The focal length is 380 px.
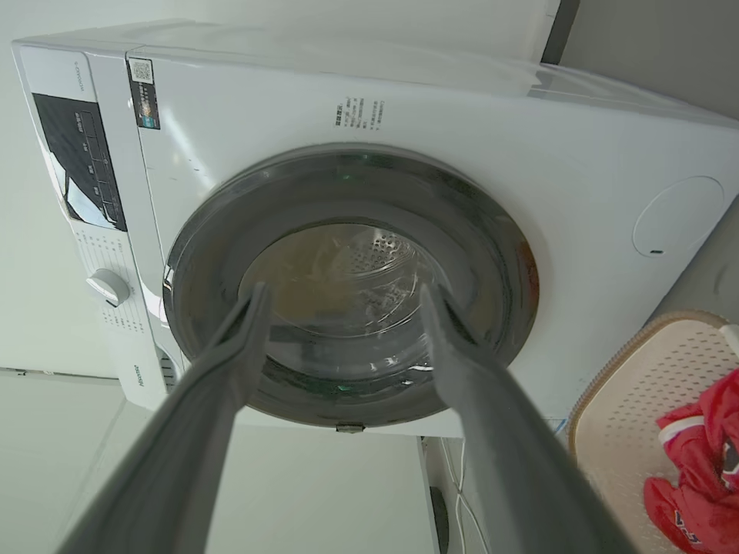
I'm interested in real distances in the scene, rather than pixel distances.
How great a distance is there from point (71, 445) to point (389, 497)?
3.630 ft

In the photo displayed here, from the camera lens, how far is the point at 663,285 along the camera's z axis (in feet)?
1.81

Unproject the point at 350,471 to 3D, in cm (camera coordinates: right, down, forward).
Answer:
(-7.0, 69.2, 135.6)

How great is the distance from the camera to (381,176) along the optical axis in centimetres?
38.2

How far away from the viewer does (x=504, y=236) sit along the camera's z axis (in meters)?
0.44

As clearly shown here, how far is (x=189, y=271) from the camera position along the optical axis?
0.44 meters

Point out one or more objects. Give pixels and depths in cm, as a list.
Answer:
- door [351,284]: 56.8 cm

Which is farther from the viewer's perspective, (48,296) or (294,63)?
(48,296)

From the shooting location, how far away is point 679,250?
0.51m

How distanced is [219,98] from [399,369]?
0.47 m

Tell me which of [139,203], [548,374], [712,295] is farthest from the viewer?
[548,374]

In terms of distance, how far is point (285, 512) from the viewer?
1.21 m

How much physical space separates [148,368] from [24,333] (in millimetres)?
1227

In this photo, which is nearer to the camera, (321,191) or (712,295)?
(321,191)

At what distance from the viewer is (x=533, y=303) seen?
502 millimetres

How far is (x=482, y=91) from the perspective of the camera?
38.1cm

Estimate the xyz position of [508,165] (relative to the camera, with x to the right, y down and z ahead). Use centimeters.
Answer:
(15.0, -12.3, 42.5)

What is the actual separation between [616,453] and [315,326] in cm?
47.0
